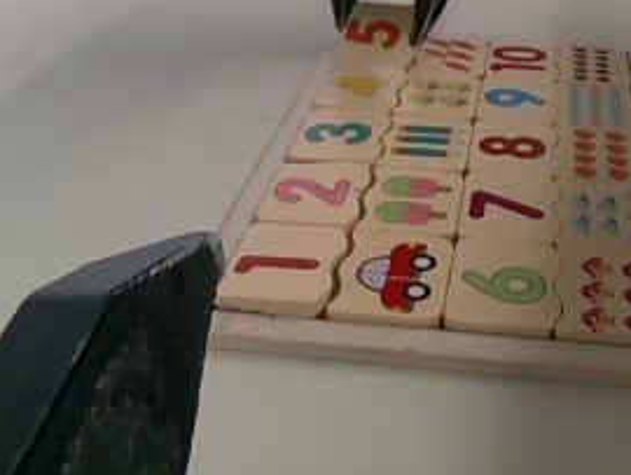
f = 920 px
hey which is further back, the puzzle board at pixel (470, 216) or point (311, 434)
the puzzle board at pixel (470, 216)
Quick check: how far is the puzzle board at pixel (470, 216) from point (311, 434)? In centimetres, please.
8.7 cm
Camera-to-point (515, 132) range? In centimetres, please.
30.0 cm
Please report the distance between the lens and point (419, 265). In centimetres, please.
24.1 cm
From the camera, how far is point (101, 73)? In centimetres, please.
35.8 cm
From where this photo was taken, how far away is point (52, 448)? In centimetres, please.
6.7 cm
